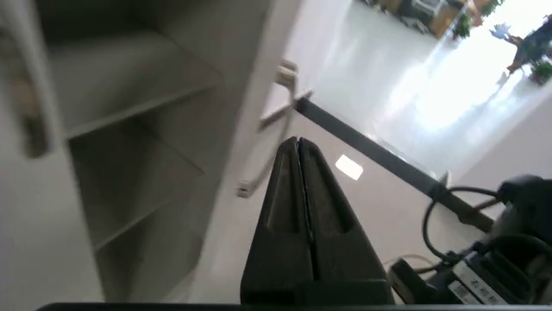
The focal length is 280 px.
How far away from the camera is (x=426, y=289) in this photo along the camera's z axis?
0.853ft

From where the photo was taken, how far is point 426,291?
0.26 metres

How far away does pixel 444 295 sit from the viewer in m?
0.25
